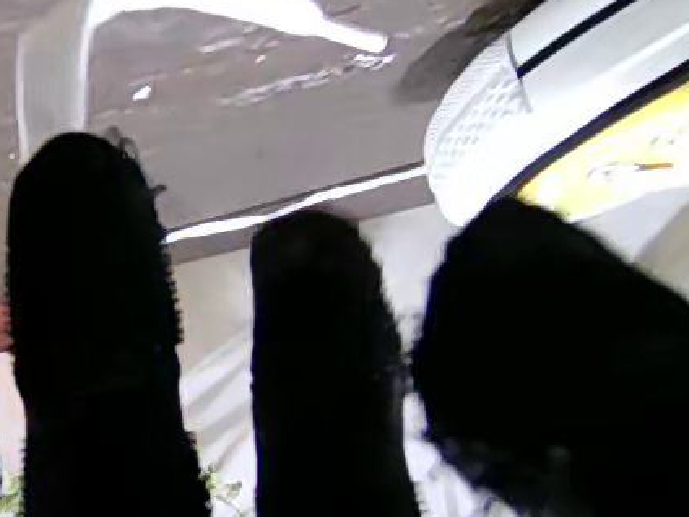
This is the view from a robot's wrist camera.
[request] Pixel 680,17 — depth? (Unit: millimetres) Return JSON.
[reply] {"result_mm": 206}
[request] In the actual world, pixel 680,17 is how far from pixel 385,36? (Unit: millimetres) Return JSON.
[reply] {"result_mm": 62}
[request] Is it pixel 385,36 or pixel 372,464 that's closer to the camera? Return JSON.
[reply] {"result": "pixel 372,464"}
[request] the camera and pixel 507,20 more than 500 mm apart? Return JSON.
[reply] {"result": false}
